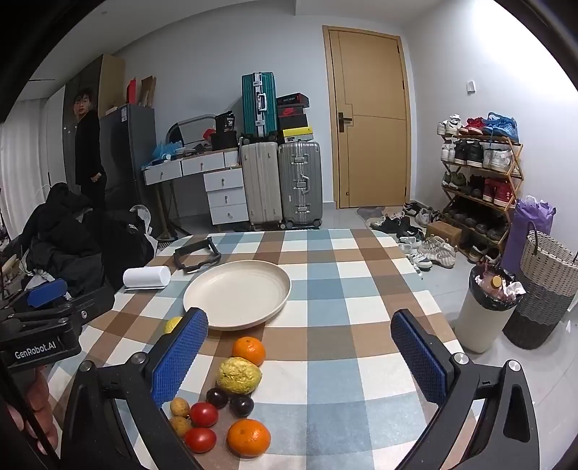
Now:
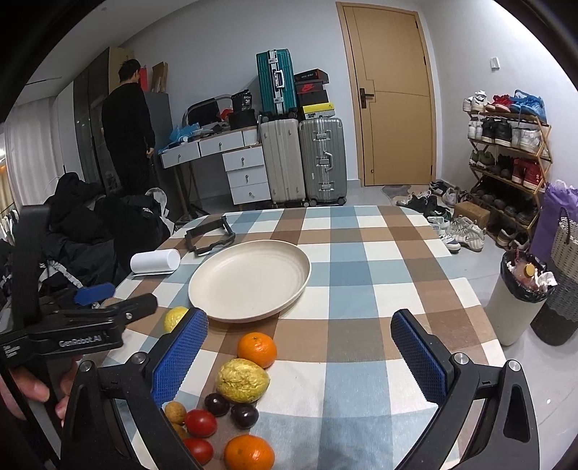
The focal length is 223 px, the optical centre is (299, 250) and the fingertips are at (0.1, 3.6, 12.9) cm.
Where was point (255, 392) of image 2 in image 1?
[250, 383]
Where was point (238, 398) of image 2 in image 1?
[237, 389]
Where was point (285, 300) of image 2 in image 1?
[270, 312]
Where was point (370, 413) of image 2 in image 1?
[346, 399]
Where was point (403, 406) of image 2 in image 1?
[374, 393]
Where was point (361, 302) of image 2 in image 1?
[336, 312]
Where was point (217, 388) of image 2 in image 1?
[218, 383]
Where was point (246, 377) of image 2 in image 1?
[243, 371]
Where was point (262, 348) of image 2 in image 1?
[254, 348]
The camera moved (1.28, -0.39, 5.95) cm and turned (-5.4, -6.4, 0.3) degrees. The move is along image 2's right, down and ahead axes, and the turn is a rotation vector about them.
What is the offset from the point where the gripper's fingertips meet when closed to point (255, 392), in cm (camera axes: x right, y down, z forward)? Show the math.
In image 1: (250, 383)
Lens distortion: noticeable, but triangulation still works here
Corrected for the turn = (250, 383) rotated by (5.4, 6.4, -0.3) degrees = (278, 354)
Shift in y = 354 - 392 = -38 px
Pixels from centre = 354 - 250 = 104 px
Depth = (focal length * move down - pixels from centre * move ahead) / shift = (223 * (-0.39) - 104 * 5.95) / (-38) = (-86.97 - 618.8) / (-38) = -705.77 / (-38) = 18.6 cm
Right of the camera: about -4.5 cm
Down from the camera: about 14.2 cm
From the fingertips = (right, down, depth) - fingertips = (-4.5, 14.2, 18.6) - (0.1, 3.6, 12.9) = (-4.6, 10.6, 5.7) cm
Between the fingers? no
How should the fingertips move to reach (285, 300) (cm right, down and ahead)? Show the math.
In image 1: (270, 312)
Lens distortion: too large to triangulate
Estimated depth: about 32.9 cm
Right of the camera: about -2.1 cm
Down from the camera: about 7.6 cm
From the fingertips = (right, down, depth) - fingertips = (-2.1, 7.6, 32.9) - (0.1, 3.6, 12.9) = (-2.2, 4.0, 20.0) cm
Between the fingers? no
